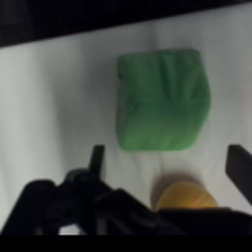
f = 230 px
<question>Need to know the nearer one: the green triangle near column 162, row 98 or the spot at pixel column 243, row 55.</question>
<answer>The green triangle near column 162, row 98</answer>
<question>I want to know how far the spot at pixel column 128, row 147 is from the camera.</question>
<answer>219 mm</answer>
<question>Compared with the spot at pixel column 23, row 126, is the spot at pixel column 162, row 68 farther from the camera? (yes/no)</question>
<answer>No</answer>
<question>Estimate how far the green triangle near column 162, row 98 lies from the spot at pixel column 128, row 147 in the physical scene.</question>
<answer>59 mm</answer>
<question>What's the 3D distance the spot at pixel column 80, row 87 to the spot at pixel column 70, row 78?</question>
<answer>13 mm</answer>
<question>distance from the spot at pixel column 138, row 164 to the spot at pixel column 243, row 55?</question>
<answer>158 mm</answer>
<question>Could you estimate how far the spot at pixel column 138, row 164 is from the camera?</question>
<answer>246 mm</answer>
